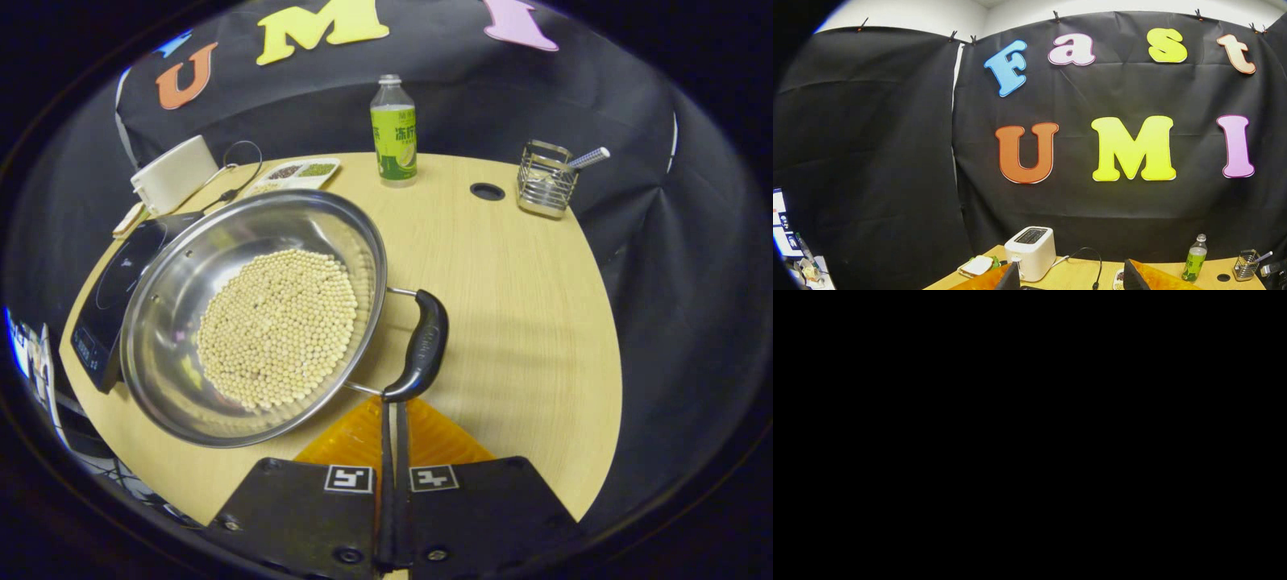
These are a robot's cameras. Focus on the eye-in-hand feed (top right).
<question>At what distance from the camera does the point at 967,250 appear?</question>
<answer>Roughly 38.6 inches from the viewpoint.</answer>
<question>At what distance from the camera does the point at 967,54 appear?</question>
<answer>Roughly 45.1 inches from the viewpoint.</answer>
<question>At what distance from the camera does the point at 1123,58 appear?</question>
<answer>Roughly 29.1 inches from the viewpoint.</answer>
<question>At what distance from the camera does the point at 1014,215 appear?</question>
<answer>Roughly 35.9 inches from the viewpoint.</answer>
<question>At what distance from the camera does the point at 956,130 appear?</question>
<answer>Roughly 43.6 inches from the viewpoint.</answer>
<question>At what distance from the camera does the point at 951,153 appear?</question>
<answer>Roughly 41.3 inches from the viewpoint.</answer>
